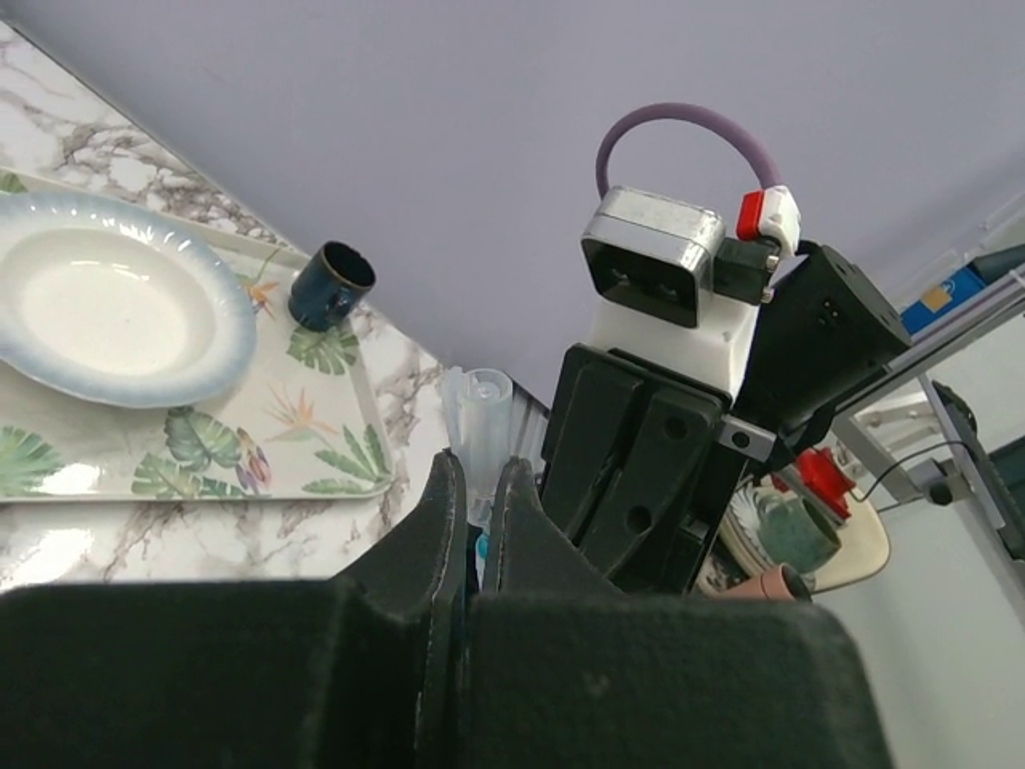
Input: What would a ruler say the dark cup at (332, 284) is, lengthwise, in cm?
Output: Around 9.5 centimetres.
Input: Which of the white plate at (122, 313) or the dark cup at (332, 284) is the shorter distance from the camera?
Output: The white plate.
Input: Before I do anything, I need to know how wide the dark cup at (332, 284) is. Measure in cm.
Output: Around 6.0 centimetres.
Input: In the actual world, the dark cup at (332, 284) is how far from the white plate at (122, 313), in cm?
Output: Around 18.3 centimetres.
